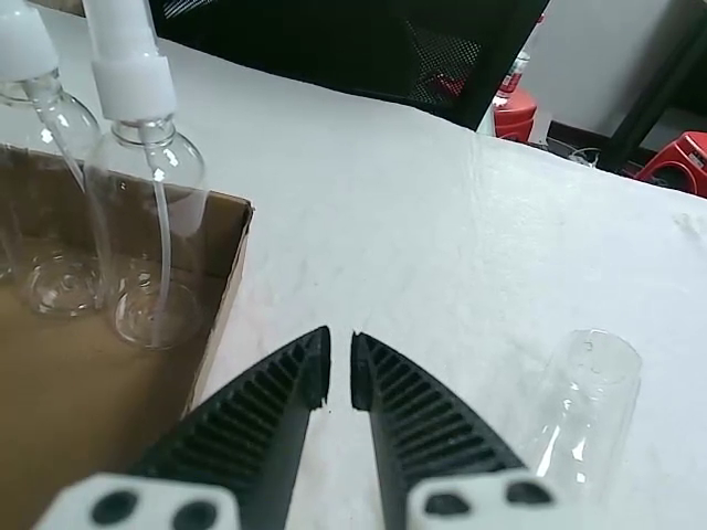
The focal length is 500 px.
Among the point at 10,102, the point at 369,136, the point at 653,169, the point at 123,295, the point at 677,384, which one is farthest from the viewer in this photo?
the point at 653,169

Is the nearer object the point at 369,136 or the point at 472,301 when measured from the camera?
the point at 472,301

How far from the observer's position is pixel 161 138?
0.521 feet

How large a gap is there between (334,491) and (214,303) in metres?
0.104

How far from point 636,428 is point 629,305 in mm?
96

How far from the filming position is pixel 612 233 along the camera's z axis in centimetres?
38.1

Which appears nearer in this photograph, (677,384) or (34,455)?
(34,455)

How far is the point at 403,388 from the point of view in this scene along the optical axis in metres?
0.110

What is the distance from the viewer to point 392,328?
0.863 ft

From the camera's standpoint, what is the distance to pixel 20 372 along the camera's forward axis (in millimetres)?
199

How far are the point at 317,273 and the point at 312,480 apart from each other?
114 mm

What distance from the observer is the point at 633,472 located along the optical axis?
236 millimetres

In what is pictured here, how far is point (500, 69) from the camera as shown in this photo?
546mm

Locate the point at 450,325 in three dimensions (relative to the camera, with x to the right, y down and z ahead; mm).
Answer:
(48, 33, 275)

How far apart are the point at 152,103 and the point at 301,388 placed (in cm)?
9.6

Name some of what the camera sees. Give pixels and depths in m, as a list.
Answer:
- bottle (581,403): 0.258 m

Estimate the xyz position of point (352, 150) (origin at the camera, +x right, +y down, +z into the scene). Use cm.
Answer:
(-0.8, -8.7, 37.6)

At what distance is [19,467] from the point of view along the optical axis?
0.576 ft
